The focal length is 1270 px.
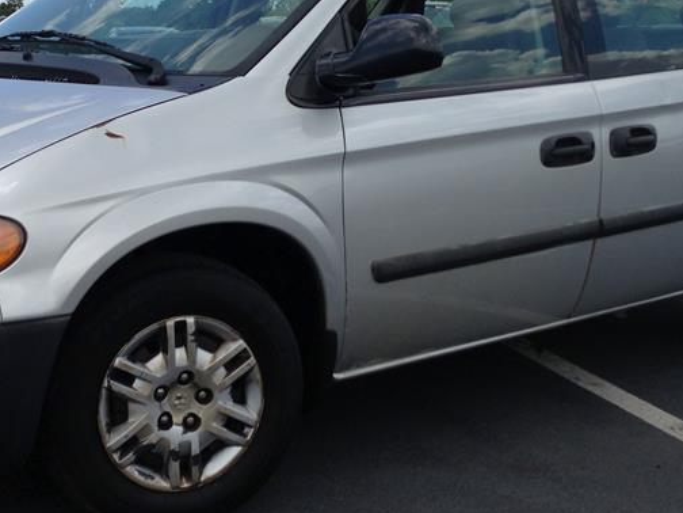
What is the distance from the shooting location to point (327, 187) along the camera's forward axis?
3.53m

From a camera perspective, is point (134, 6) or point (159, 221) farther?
point (134, 6)

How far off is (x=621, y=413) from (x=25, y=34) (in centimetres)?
246

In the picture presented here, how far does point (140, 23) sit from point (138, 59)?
0.40 metres

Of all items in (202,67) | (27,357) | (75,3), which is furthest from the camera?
(75,3)

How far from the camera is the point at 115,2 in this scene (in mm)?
4150

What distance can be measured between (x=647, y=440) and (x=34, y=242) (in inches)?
90.9

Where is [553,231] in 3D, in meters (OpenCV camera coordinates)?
(0.68, -0.08, 4.15)

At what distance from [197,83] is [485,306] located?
4.02 ft

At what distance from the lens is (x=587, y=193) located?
424cm

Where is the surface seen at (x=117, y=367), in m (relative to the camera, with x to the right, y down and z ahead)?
(-0.56, 0.28, 3.18)

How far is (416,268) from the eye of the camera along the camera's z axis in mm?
3790

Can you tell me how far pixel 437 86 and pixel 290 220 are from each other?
748 millimetres

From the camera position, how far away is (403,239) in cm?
373

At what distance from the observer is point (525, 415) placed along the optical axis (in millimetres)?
4521

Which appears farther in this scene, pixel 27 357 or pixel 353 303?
pixel 353 303

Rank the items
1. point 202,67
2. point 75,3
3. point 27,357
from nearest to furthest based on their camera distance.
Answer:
point 27,357, point 202,67, point 75,3

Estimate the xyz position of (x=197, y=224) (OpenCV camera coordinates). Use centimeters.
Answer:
(-37, -8, 323)

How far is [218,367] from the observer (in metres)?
3.34

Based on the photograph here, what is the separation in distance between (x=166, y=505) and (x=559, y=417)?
1.70 metres

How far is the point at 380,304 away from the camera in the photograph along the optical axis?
3.74 meters

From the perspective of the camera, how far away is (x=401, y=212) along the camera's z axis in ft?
12.2

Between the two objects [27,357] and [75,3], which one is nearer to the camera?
[27,357]
